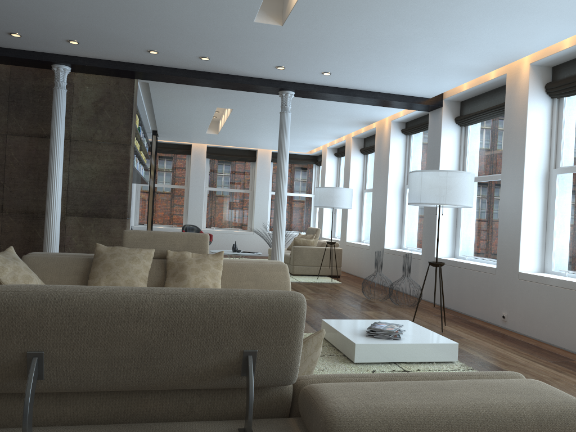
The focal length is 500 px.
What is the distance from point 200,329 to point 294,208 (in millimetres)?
13407

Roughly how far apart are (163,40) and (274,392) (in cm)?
493

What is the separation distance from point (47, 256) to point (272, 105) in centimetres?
492

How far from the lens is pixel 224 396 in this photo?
52.6 inches

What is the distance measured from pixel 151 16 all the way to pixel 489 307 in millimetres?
4971

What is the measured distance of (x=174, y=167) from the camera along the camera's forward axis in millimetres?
13873

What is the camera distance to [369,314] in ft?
20.3

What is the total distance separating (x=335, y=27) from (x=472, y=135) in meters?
3.33

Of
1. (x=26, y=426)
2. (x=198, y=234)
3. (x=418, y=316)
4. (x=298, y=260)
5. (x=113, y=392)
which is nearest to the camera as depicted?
(x=26, y=426)

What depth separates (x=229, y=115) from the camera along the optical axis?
940cm

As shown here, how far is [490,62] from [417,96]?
5.56 ft

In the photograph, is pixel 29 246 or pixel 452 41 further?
pixel 29 246

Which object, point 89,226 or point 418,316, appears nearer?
point 418,316

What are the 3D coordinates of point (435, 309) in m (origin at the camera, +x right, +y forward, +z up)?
(2.00, 6.77, -1.27)

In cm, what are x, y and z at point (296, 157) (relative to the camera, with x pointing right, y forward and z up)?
(25, 1455, 171)

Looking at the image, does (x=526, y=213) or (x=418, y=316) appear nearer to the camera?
(x=526, y=213)

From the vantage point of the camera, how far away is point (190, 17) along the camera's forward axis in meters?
4.77

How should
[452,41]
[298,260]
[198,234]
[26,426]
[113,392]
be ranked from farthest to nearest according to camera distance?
[298,260], [452,41], [198,234], [113,392], [26,426]

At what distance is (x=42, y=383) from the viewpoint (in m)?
1.18

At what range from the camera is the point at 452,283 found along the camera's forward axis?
6837 millimetres

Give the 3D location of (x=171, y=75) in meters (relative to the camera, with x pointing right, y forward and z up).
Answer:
(-1.52, 6.48, 1.82)

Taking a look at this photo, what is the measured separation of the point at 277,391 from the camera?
1.37 metres

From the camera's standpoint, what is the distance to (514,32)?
15.4ft
